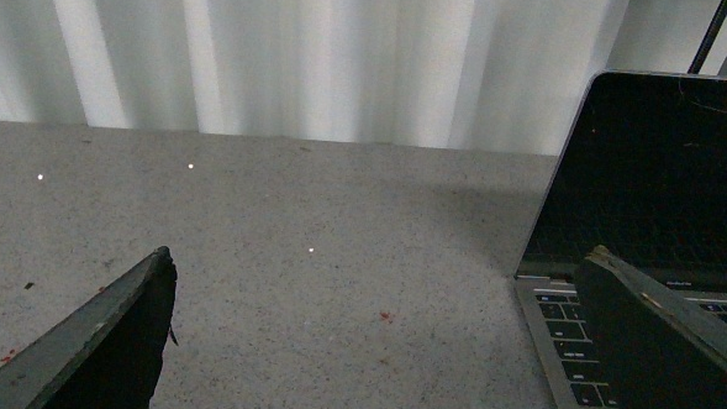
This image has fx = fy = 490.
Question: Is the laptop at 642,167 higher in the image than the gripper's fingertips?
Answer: yes

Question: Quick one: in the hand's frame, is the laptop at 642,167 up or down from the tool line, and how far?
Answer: down by 11.9 cm

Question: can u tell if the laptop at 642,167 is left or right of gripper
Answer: right

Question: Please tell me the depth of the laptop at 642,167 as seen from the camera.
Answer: 36.9 cm

